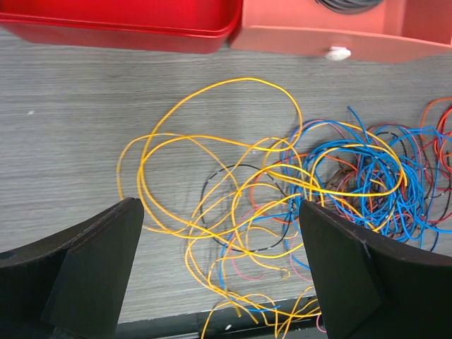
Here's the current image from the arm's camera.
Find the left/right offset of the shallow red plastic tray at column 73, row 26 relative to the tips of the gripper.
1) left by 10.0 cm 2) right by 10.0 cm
1) left by 10.0 cm

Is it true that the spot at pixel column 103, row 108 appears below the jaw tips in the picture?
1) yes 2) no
2) no

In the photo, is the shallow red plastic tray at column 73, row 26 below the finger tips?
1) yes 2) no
2) no

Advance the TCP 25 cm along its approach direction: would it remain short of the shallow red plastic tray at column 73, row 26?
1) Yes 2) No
2) No

